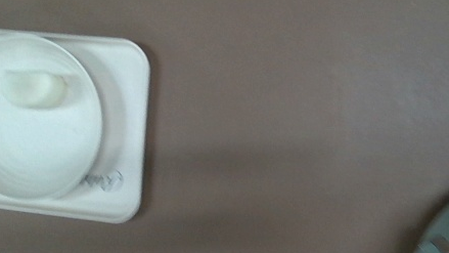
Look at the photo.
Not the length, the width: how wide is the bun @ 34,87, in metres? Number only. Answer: 0.044
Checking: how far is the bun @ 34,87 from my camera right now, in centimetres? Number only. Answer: 46.6
